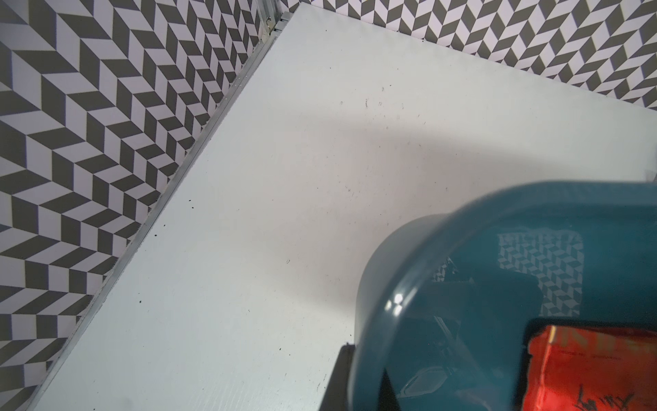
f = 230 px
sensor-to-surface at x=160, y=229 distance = 29.9 centimetres
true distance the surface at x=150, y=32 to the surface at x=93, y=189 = 18.3 centimetres
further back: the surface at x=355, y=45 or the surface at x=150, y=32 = the surface at x=355, y=45
